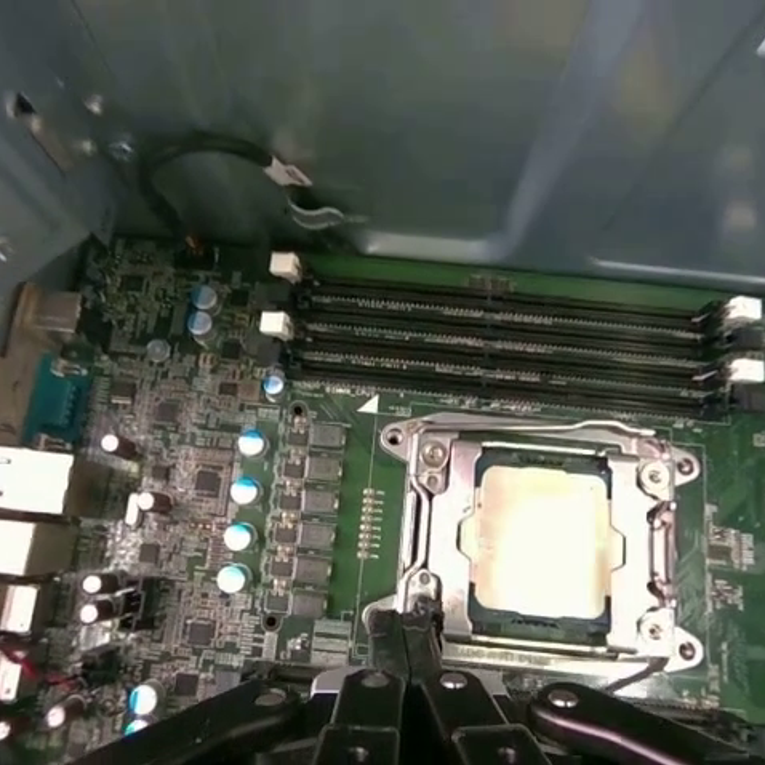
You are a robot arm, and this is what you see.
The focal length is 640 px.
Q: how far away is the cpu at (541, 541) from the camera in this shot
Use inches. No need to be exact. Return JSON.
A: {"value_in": 8}
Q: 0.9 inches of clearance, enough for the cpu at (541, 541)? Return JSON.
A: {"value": false}
